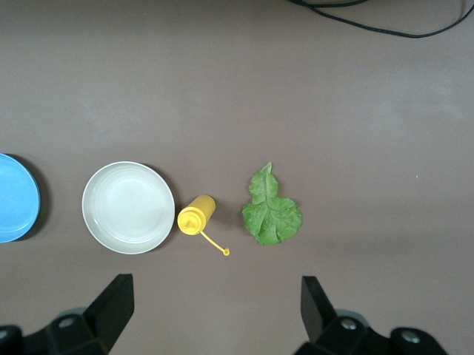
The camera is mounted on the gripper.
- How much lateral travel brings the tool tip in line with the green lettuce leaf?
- For the green lettuce leaf: 8.3 cm to the right.
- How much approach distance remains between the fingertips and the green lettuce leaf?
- 42.0 cm along the approach axis.
